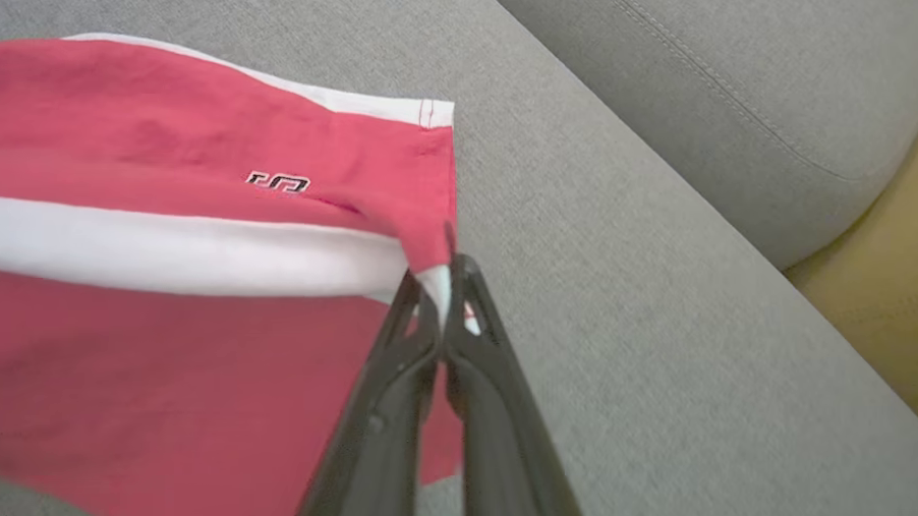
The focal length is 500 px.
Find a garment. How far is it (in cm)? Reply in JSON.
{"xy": [142, 341], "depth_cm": 19.4}
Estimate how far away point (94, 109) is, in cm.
22.1
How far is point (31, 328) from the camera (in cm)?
18.2
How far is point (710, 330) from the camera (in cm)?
26.9
